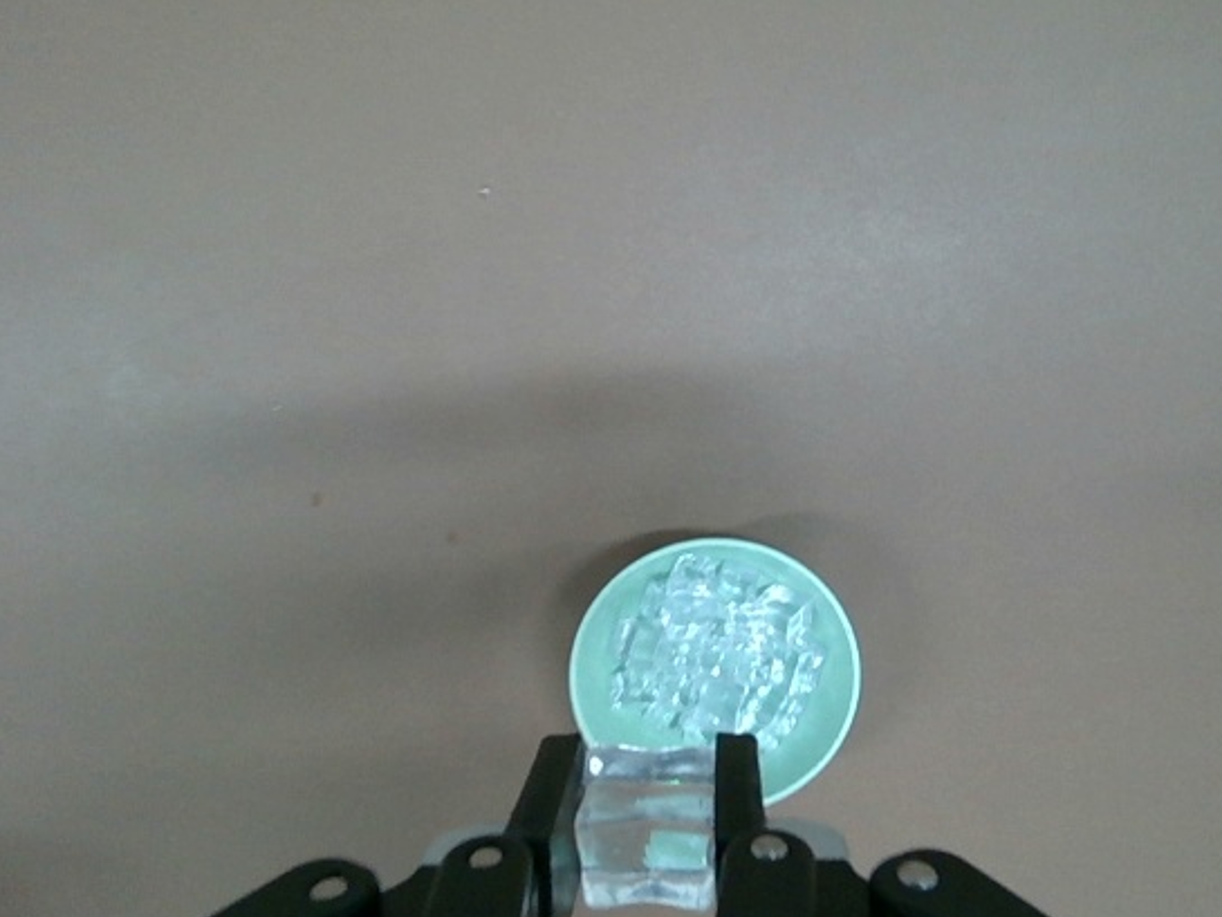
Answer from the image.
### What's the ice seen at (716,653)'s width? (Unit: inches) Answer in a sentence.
The breadth of the ice seen at (716,653) is about 3.7 inches.

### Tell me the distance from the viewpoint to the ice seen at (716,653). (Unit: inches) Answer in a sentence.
Measured from the camera, the ice seen at (716,653) is 16.8 inches away.

